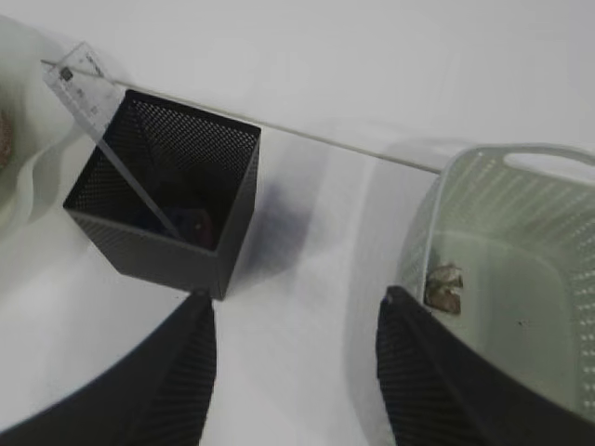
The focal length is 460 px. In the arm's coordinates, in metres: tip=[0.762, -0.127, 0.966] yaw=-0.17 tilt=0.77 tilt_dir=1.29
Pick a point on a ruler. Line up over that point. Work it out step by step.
Ruler: at (79, 79)
Going straight down, the gripper lands at: (260, 338)
Error right in the image ≈ -0.087 m
Error up in the image ≈ 0.106 m
Image right, in the arm's axes = (cos(yaw), sin(yaw)) = (cos(-0.17), sin(-0.17)) = (0.986, -0.169)
Image up, in the arm's axes = (-sin(yaw), cos(yaw)) = (0.169, 0.986)
Move = error right · image right + error up · image up = -0.087 · (0.986, -0.169) + 0.106 · (0.169, 0.986) = (-0.068, 0.119) m
Goal = tip + move = (0.762, -0.127) + (-0.068, 0.119) = (0.694, -0.008) m
Distance to move = √((-0.068)² + 0.119²) = 0.137 m
Lined up before moving (within 0.02 m)? 0.137 ≥ 0.02, so no
